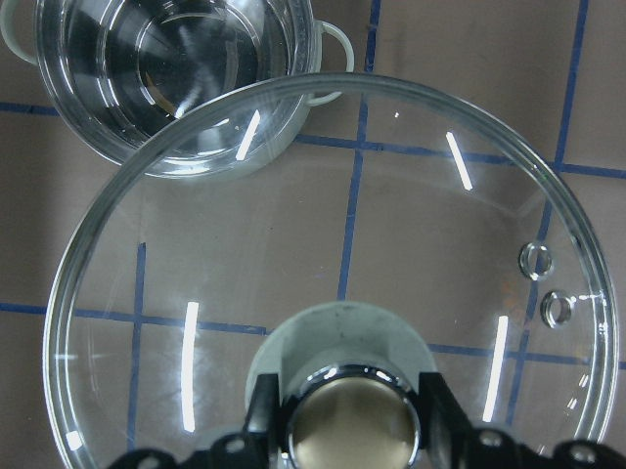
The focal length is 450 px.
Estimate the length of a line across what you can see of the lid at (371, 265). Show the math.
True size ≈ 22.4 cm
Edge pixels: (58, 275), (601, 258)
Size in pixels = √((601 − 58)² + (275 − 258)²) = 543 px
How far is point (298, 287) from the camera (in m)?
0.551
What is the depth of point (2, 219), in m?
0.533
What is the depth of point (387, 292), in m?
0.552
